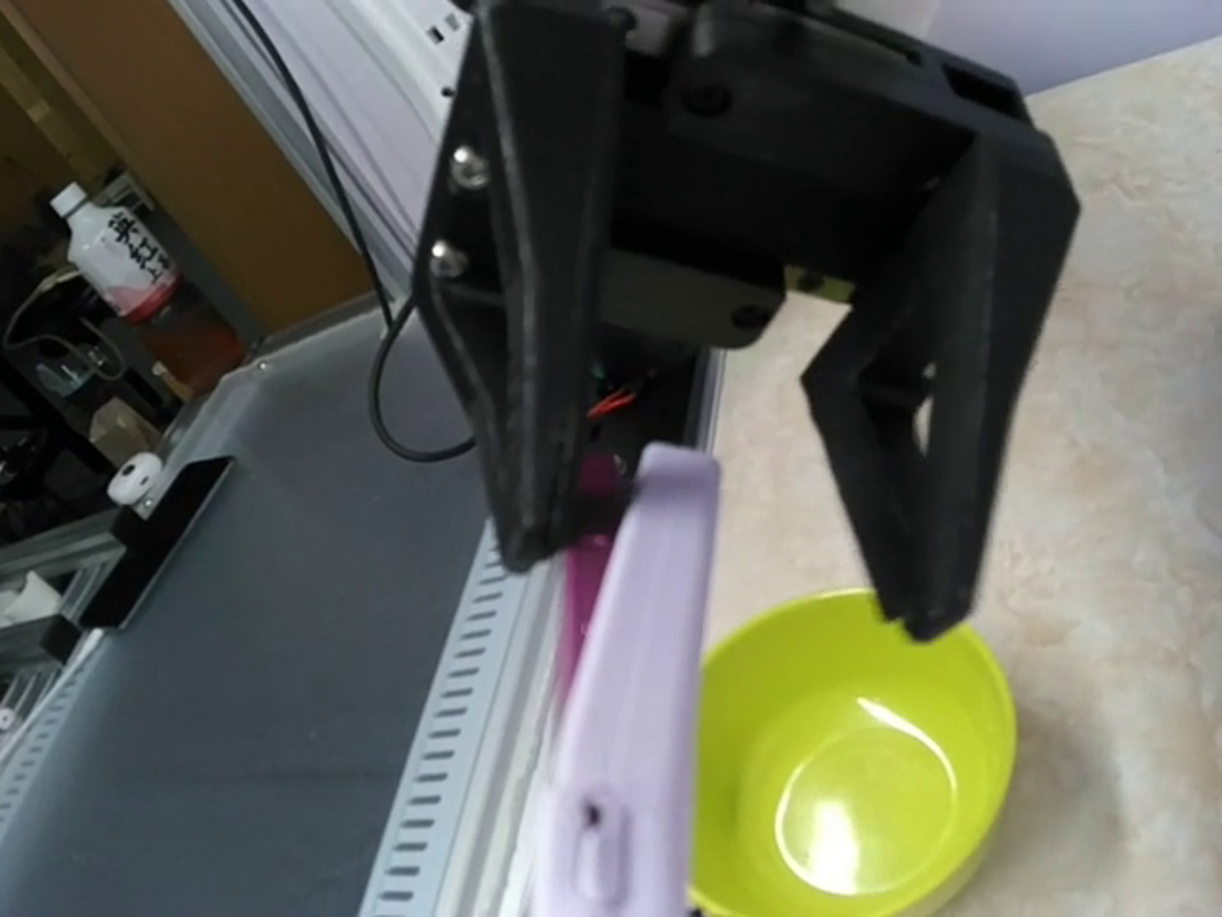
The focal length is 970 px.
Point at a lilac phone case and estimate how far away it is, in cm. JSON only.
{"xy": [617, 810], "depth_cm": 7.6}
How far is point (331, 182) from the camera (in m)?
0.720
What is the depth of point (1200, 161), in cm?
43.5
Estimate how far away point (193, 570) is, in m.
0.656
